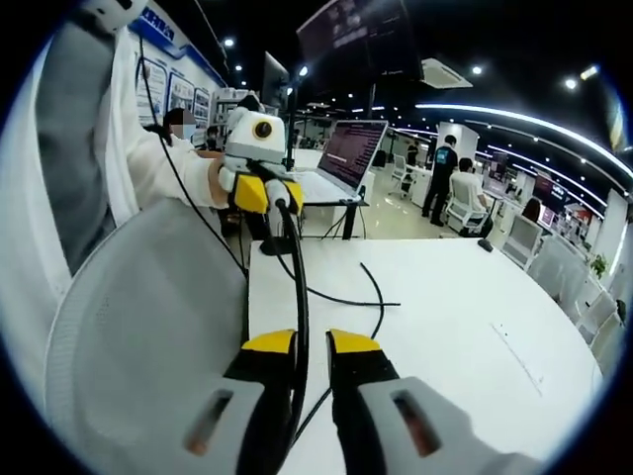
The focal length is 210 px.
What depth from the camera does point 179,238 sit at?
26.2cm

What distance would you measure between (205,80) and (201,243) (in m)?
3.610

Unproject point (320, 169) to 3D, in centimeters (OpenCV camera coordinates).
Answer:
(1.7, -27.8, 79.8)

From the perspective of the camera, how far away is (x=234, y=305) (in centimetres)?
35.6

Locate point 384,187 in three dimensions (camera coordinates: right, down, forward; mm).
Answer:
(1513, -1167, 4394)

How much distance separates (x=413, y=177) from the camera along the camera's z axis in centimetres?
386.3

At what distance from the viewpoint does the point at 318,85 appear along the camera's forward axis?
67.7 cm

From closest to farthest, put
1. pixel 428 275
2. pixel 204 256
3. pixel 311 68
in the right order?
pixel 204 256 → pixel 428 275 → pixel 311 68

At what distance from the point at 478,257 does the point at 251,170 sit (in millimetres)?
906

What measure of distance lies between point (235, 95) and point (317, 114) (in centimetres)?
190.8

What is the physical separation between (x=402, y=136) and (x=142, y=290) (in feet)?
18.777

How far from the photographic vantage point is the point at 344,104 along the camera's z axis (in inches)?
156.40

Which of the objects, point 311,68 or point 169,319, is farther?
point 311,68

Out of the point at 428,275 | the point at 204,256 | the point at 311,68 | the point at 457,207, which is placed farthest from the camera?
the point at 457,207

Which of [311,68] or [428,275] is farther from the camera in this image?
[311,68]

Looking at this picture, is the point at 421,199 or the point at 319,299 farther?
the point at 421,199

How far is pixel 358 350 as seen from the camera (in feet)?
0.281

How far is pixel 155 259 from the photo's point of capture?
206 millimetres

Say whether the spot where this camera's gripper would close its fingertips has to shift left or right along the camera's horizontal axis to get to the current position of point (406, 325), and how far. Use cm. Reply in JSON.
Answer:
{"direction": "right", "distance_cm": 18.3}

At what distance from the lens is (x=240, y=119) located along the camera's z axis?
0.221 m

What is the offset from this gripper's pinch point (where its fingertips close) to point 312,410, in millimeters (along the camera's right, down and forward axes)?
(-10, 176, 94)

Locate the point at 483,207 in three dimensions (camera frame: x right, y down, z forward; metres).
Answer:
(2.018, -0.393, 1.909)

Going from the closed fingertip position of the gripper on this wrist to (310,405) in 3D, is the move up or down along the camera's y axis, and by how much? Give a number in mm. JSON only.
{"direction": "down", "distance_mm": 172}

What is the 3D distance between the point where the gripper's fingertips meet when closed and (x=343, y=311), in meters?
0.297

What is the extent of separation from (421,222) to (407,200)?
3.834 ft

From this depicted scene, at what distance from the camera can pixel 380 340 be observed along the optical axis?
0.343 metres

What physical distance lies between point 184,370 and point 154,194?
0.260 meters
